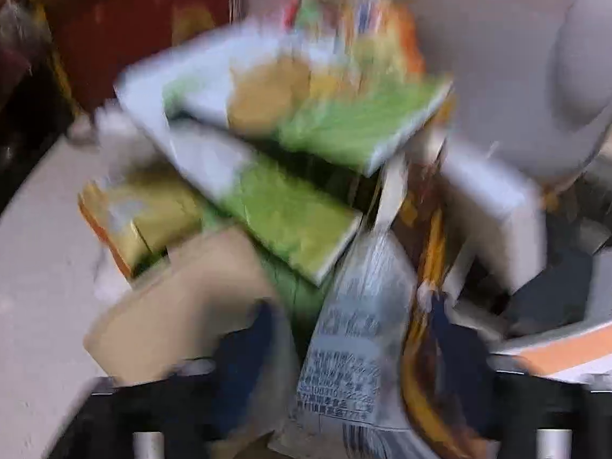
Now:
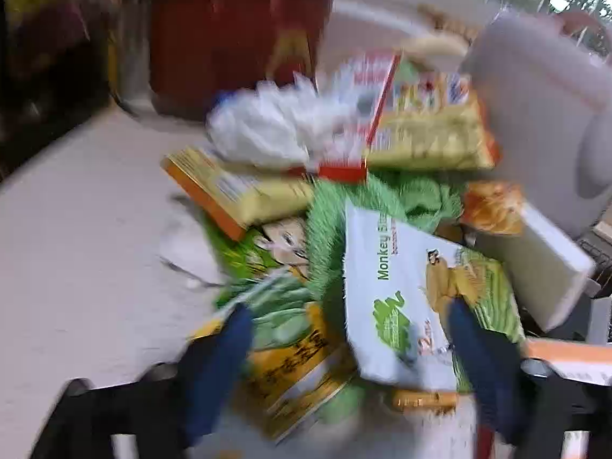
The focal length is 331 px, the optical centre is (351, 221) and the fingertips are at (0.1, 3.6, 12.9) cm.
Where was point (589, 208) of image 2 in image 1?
[580, 139]
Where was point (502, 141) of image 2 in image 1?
[440, 65]
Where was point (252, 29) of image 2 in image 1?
[144, 24]
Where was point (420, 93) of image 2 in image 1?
[324, 34]
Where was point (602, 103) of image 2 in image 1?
[571, 0]
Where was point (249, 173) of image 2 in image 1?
[135, 197]
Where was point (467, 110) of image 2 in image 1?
[382, 39]
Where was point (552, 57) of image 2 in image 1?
out of view
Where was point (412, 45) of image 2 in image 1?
out of view
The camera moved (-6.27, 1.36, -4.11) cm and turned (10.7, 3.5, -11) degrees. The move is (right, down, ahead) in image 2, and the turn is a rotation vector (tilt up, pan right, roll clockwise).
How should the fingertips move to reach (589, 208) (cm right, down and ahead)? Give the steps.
Match in image 1: (580, 139)
Lens distortion: too large to triangulate
Estimated depth ≈ 21.4 cm
Right of the camera ≈ 19.0 cm
Down from the camera ≈ -1.1 cm
From the fingertips = (right, down, depth) - fingertips = (19.0, -1.1, 21.4) - (0.1, 3.6, 12.9) = (18.9, -4.7, 8.5) cm
Between the fingers? no
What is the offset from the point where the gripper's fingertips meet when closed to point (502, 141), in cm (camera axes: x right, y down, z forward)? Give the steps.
Match in image 1: (440, 65)
Lens distortion: too large to triangulate
Estimated depth ≈ 23.1 cm
Right of the camera ≈ 11.7 cm
Down from the camera ≈ -6.2 cm
From the fingertips = (right, down, depth) - fingertips = (11.7, -6.2, 23.1) - (0.1, 3.6, 12.9) = (11.6, -9.8, 10.2) cm
Between the fingers? no
